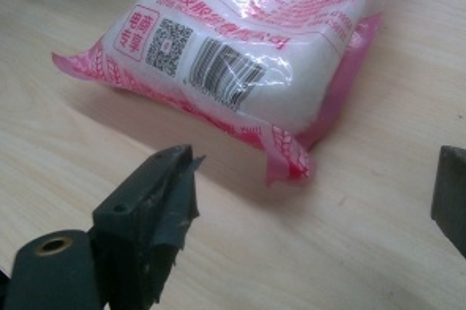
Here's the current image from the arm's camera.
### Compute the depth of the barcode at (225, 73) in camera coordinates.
about 13.4 centimeters

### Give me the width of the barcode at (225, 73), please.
about 1.9 centimeters

